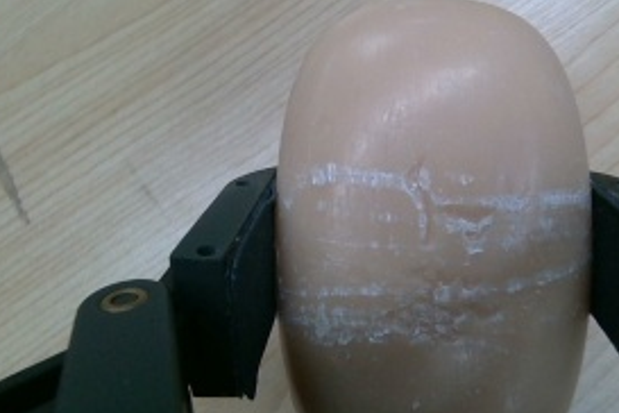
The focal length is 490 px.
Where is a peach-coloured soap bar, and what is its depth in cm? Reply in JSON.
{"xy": [434, 169], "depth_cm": 7.1}
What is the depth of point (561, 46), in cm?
14.3
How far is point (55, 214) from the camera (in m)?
0.14
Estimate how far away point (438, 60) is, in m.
0.08
